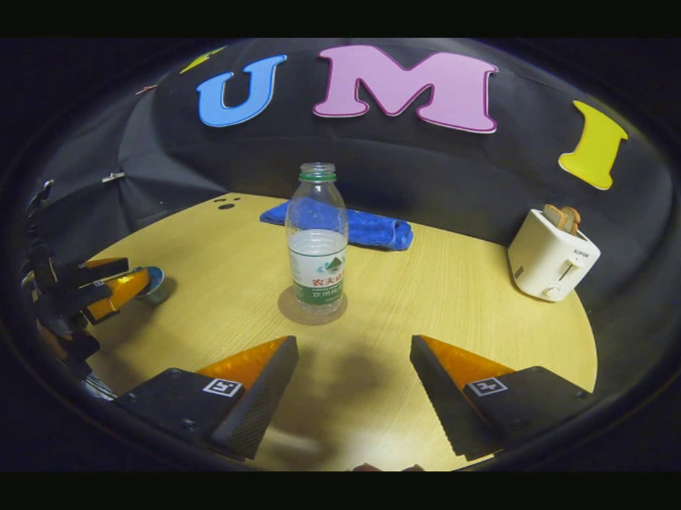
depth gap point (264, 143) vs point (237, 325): 29 cm
